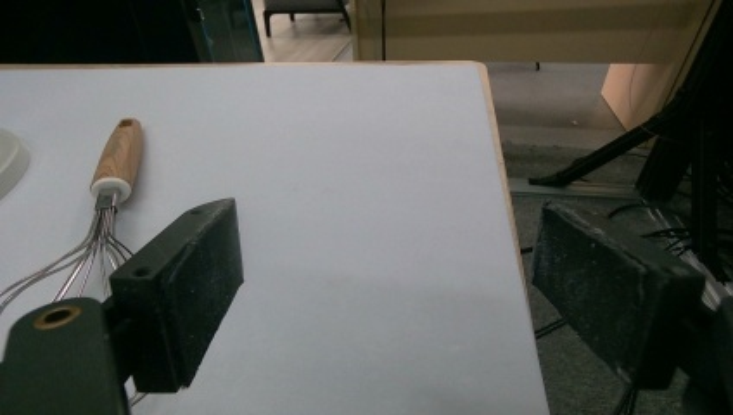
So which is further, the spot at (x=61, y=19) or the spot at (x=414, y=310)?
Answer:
The spot at (x=61, y=19).
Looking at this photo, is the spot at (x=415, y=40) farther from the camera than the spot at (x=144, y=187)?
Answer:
Yes.
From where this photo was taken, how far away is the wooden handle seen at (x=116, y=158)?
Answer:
Approx. 0.24 m.
